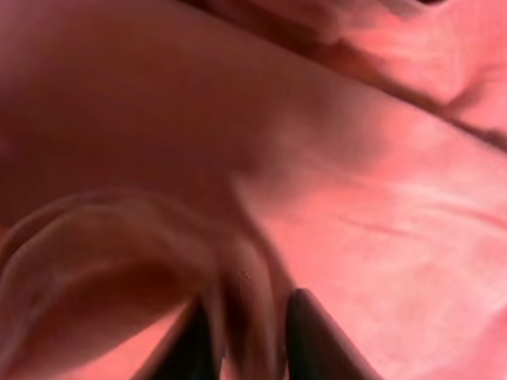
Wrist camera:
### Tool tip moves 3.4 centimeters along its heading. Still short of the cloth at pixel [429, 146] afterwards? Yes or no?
Yes.

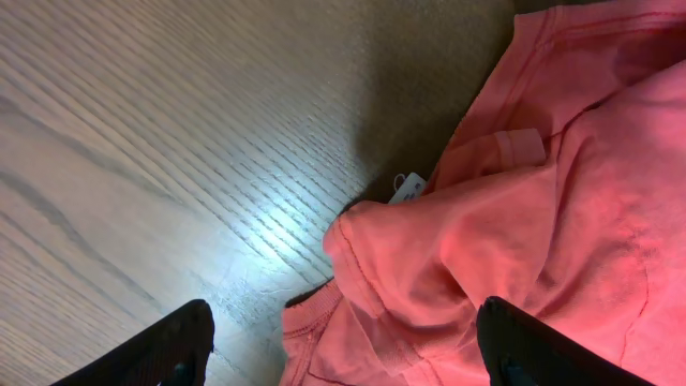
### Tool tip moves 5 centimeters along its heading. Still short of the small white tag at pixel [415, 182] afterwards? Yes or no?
Yes.

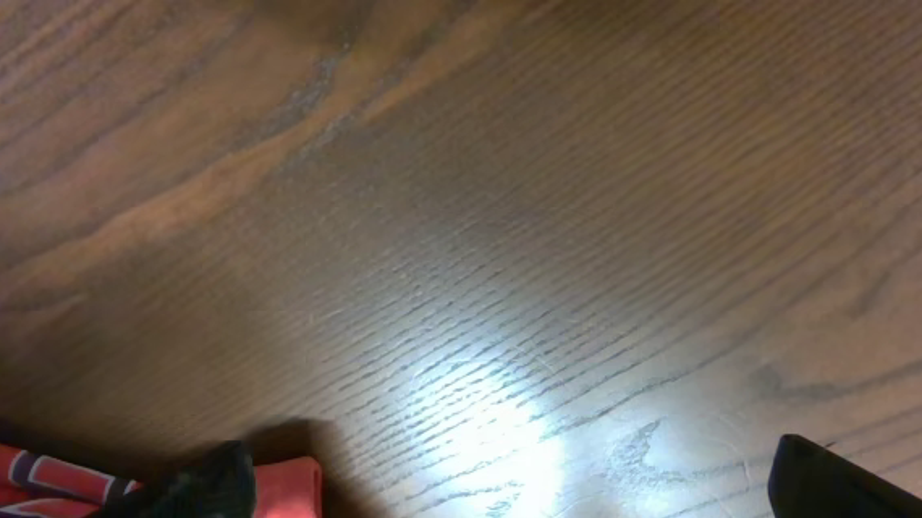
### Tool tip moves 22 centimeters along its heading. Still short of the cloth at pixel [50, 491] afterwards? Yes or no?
No.

